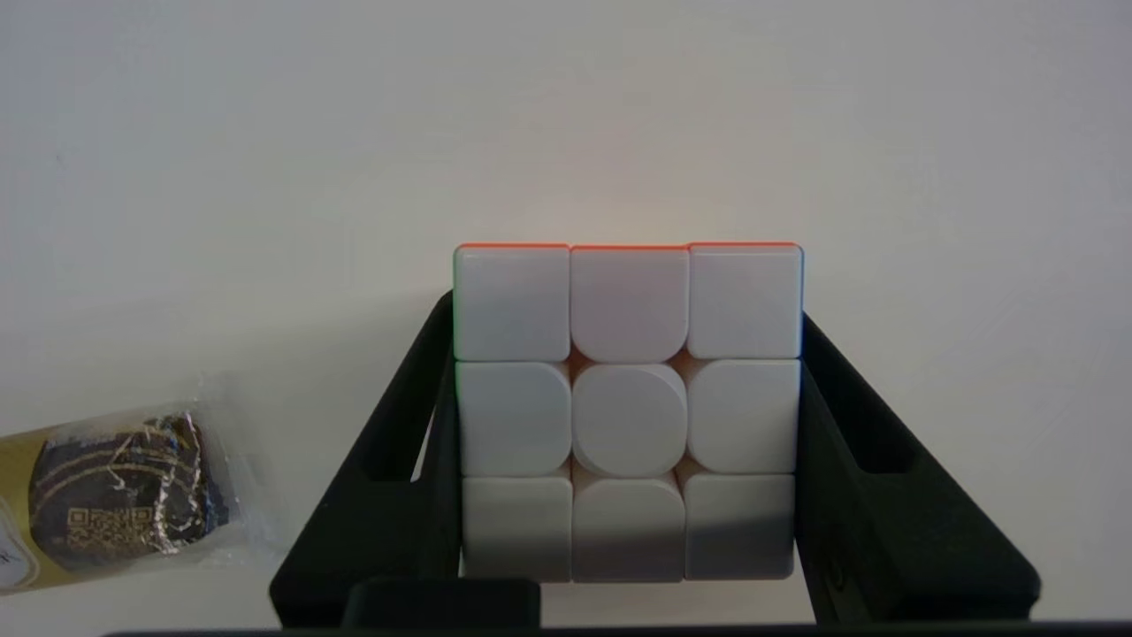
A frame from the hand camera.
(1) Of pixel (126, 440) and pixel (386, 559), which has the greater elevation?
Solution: Pixel (386, 559)
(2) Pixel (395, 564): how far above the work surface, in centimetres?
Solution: 10.6 centimeters
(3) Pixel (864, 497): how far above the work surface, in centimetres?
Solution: 9.9 centimeters
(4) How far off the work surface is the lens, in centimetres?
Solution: 17.6 centimeters
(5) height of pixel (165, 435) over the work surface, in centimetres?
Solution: 2.1 centimeters
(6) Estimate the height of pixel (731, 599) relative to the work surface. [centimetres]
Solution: 0.0 centimeters
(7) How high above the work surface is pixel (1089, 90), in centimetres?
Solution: 0.0 centimeters
